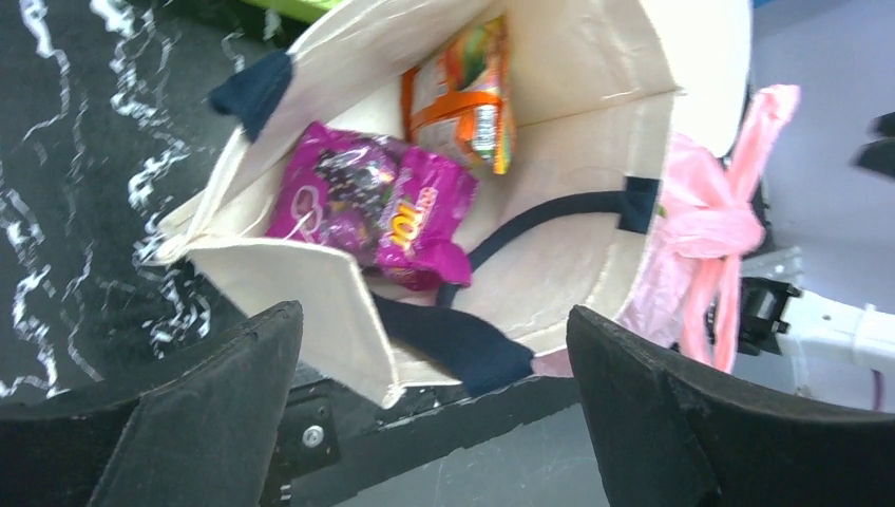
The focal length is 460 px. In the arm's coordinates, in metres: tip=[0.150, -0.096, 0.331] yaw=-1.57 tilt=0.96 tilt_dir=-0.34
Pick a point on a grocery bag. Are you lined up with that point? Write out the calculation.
Grocery bag: pixel (629, 68)
Spot straight below the gripper: (373, 297)
Gap right in the image ~ 0.182 m
Gap up in the image ~ 0.145 m
Image right, in the arm's axes = (cos(yaw), sin(yaw)) = (cos(-1.57), sin(-1.57)) = (0.001, -1.000)
Image up, in the arm's axes = (-sin(yaw), cos(yaw)) = (1.000, 0.001)
Move = gap right * image right + gap up * image up = 0.182 * (0.001, -1.000) + 0.145 * (1.000, 0.001) = (0.145, -0.182) m
New position = tip + move = (0.150, -0.096) + (0.145, -0.182) = (0.295, -0.278) m
Distance to move = sqrt(0.145**2 + (-0.182)**2) = 0.233 m
Lined up (within 0.02 m)? 0.233 >= 0.02, so no
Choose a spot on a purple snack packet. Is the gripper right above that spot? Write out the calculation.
Purple snack packet: pixel (374, 201)
Spot straight below the gripper: (373, 297)
Gap right in the image ~ 0.054 m
Gap up in the image ~ 0.066 m
Image right, in the arm's axes = (cos(yaw), sin(yaw)) = (cos(-1.57), sin(-1.57)) = (0.001, -1.000)
Image up, in the arm's axes = (-sin(yaw), cos(yaw)) = (1.000, 0.001)
Move = gap right * image right + gap up * image up = 0.054 * (0.001, -1.000) + 0.066 * (1.000, 0.001) = (0.066, -0.054) m
New position = tip + move = (0.150, -0.096) + (0.066, -0.054) = (0.216, -0.150) m
Distance to move = sqrt(0.066**2 + (-0.054)**2) = 0.085 m
Lined up (within 0.02 m)? 0.085 >= 0.02, so no
